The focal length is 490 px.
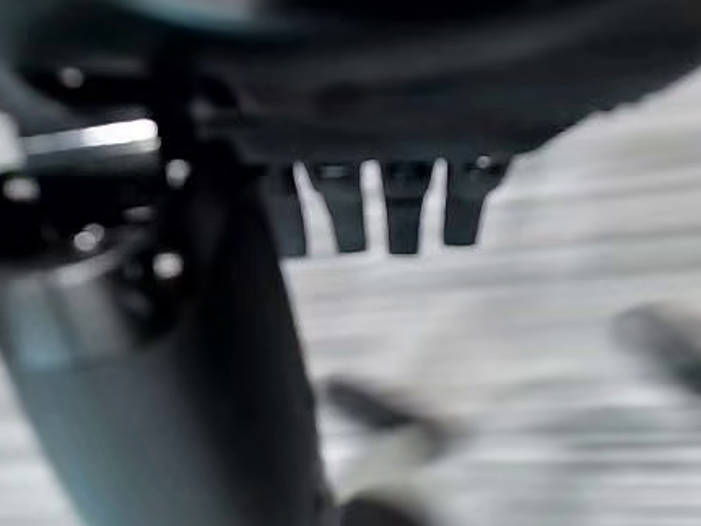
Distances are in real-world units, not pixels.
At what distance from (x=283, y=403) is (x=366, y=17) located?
5.7 cm

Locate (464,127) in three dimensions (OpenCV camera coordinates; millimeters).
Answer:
(15, -18, 65)

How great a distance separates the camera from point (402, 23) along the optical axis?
0.05 meters

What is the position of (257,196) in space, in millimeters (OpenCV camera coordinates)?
(-14, -10, 74)

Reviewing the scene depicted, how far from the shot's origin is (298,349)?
3.28 inches

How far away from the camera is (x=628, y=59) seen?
0.185 ft

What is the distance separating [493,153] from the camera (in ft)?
0.24

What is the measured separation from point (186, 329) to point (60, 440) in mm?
24

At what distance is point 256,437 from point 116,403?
21 mm

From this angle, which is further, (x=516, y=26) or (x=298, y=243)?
(x=298, y=243)

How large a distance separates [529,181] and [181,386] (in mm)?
547

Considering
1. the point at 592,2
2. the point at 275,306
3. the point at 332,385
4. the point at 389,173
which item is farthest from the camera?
the point at 332,385

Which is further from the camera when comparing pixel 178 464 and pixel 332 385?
pixel 332 385

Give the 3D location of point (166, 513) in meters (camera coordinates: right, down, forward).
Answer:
(-0.027, 0.037, 0.074)

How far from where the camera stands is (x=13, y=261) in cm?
5.8

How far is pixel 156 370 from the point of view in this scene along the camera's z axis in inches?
2.50

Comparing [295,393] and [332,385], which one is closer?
[295,393]

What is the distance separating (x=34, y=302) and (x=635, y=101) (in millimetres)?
80

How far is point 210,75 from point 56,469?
59mm

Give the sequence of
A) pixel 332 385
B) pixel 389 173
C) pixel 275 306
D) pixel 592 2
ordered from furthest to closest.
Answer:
pixel 332 385
pixel 389 173
pixel 275 306
pixel 592 2

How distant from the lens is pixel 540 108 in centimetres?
6.4

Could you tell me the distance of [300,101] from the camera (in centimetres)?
6.3

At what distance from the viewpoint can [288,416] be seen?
0.08 meters
